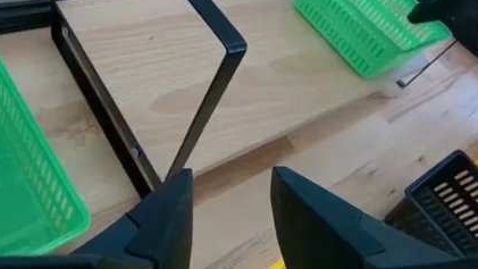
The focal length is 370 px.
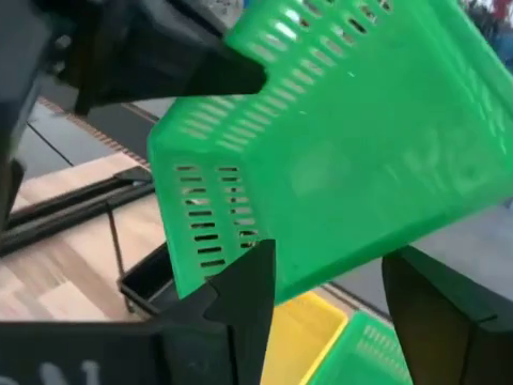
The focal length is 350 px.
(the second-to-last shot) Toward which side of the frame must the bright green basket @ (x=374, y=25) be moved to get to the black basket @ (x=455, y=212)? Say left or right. right
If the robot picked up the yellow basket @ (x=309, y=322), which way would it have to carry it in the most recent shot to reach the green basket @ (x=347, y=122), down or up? up
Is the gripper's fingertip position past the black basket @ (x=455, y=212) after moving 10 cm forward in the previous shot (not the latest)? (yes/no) No
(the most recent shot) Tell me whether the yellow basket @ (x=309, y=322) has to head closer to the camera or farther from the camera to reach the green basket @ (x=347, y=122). closer
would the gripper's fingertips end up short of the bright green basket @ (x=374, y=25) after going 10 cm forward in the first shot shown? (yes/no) Yes
